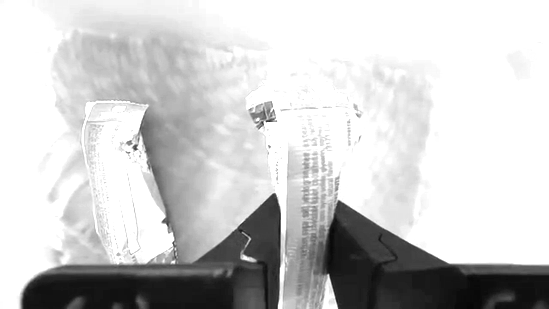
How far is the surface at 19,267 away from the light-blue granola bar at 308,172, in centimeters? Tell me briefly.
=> Approximately 19.1 cm.
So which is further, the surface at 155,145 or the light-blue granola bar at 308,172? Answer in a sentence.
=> I'd go with the surface at 155,145.
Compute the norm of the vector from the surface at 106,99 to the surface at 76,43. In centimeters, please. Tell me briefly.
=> Just about 3.1 cm.
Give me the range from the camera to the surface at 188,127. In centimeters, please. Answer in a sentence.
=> That's 16.4 cm.
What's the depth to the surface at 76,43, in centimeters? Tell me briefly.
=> 14.3 cm from the camera.
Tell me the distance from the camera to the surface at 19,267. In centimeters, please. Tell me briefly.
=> 16.1 cm.
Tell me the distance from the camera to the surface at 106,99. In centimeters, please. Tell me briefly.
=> Roughly 15.1 cm.
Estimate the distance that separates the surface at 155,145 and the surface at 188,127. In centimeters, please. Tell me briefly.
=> Just about 2.2 cm.
